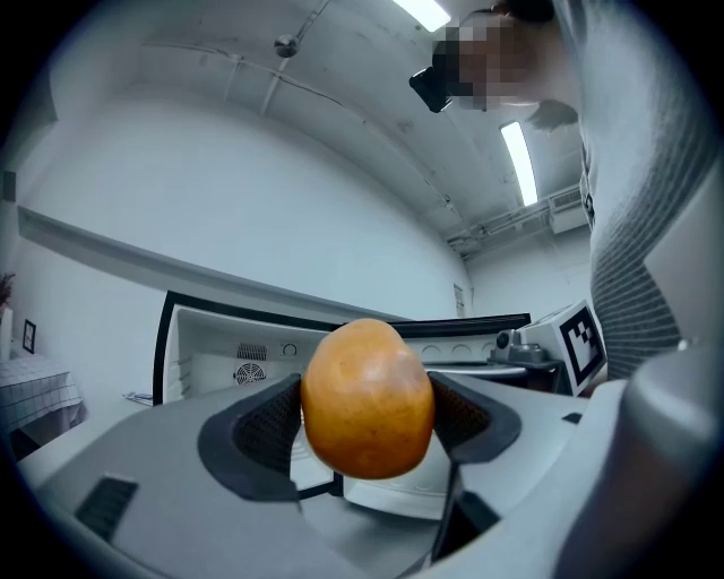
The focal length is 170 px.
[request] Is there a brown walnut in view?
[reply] no
[request] Where in the image do you see the orange fruit, and how far from the camera (in mm)? (Use "not visible" if it's out of view.)
[reply] 368,395, 76 millimetres
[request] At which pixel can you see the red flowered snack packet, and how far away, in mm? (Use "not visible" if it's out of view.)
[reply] not visible
